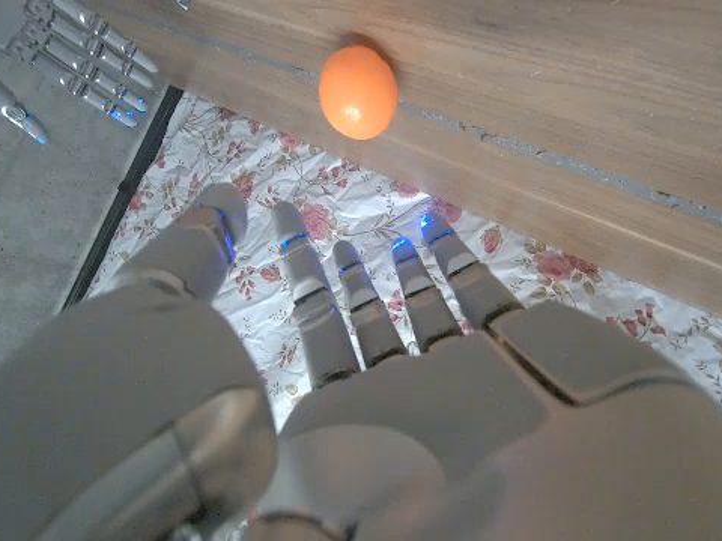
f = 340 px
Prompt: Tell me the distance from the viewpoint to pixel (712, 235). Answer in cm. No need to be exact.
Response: 30 centimeters

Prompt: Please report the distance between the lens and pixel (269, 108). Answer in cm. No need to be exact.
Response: 65 centimeters

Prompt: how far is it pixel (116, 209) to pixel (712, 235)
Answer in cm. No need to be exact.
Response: 116 centimeters

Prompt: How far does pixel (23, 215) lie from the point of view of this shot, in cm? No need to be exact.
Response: 81 centimeters

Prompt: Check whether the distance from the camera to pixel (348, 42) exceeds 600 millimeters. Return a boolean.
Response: false

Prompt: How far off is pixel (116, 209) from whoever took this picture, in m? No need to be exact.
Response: 0.92 meters

